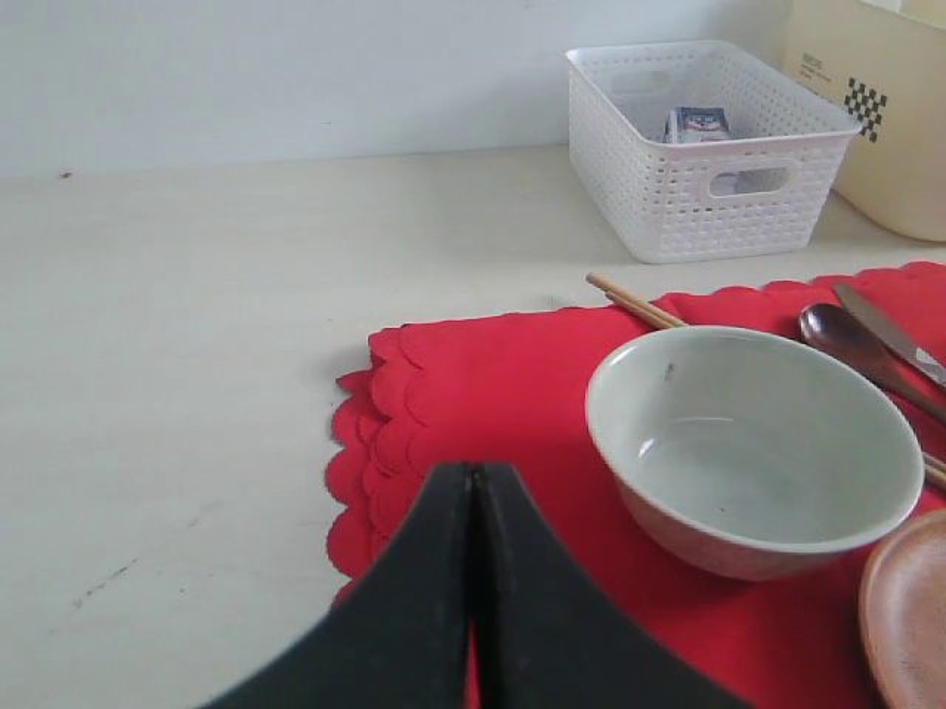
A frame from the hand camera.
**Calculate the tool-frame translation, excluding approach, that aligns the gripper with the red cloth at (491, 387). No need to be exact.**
right 10 millimeters and down 98 millimeters

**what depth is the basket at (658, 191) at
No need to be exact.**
467 millimeters

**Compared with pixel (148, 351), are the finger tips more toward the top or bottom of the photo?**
bottom

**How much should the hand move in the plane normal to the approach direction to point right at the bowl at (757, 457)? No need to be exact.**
right 135 millimeters and down 110 millimeters

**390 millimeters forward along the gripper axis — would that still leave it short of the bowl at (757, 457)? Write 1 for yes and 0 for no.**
0

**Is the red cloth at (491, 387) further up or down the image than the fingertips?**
up

